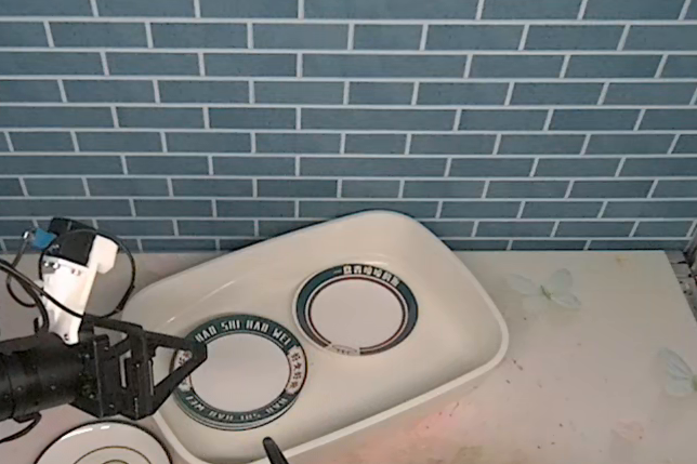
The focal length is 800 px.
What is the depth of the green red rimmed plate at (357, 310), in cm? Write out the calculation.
Opposite edges: (294, 310), (420, 310)
Real size ≈ 18.1 cm
Apparent size = 420 - 294 = 126 px
Depth = focal length × real size / apparent size = 800 × 18.1 / 126 = 114.9 cm
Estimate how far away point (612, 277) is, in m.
1.224
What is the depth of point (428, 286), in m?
1.173
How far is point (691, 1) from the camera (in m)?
0.958
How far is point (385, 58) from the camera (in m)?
1.012
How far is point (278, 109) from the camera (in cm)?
107.0
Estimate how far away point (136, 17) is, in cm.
96.9
